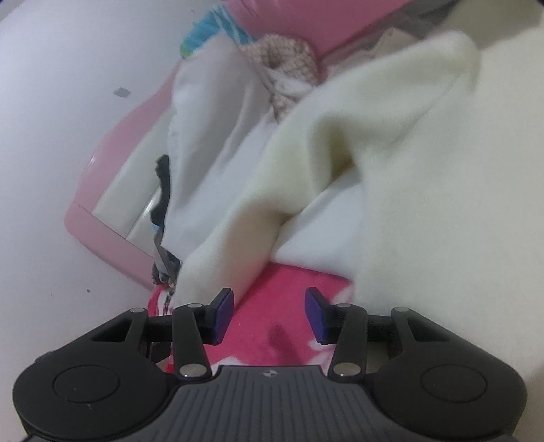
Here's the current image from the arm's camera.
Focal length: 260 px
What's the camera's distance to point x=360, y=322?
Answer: I'd say 3.2 inches.
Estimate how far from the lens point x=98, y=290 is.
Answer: It's about 36.2 inches away.
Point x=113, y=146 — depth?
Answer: I'd estimate 37.6 inches.
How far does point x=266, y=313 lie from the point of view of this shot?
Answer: Around 8.3 inches.
